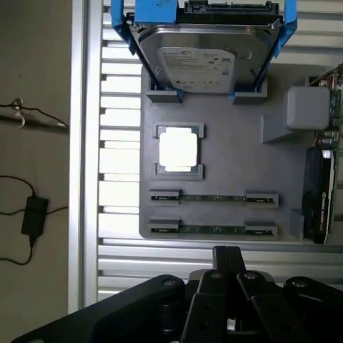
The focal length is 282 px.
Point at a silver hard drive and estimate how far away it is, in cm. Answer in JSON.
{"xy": [199, 64], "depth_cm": 23.8}
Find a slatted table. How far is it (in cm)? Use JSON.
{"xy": [119, 264], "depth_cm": 34.3}
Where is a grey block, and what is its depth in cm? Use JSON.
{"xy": [307, 106], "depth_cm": 19.1}
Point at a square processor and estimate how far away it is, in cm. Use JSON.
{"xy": [178, 149], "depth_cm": 31.8}
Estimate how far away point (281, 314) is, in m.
0.080
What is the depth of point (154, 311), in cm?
9.5
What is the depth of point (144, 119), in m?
0.331
